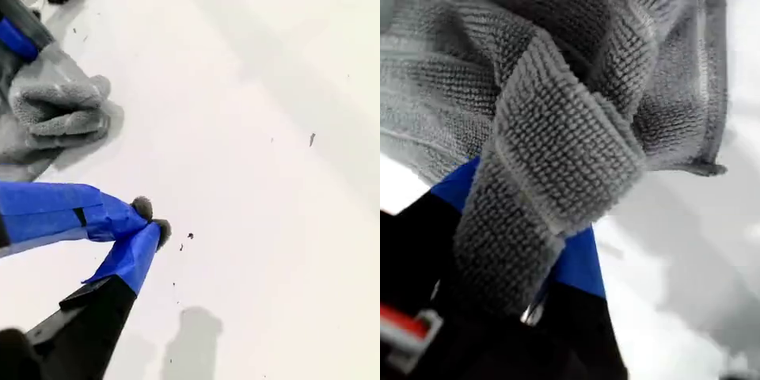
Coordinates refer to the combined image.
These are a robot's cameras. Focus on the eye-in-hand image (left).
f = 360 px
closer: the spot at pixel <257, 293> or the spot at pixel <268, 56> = The spot at pixel <257, 293>.
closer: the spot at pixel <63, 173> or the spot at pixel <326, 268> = The spot at pixel <326, 268>.
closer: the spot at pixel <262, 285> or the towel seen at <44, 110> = The spot at pixel <262, 285>.
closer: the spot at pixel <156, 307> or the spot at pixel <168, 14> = The spot at pixel <156, 307>.
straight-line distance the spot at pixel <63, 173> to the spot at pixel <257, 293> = 17.7cm.
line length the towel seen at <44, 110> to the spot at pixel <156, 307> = 16.6cm.
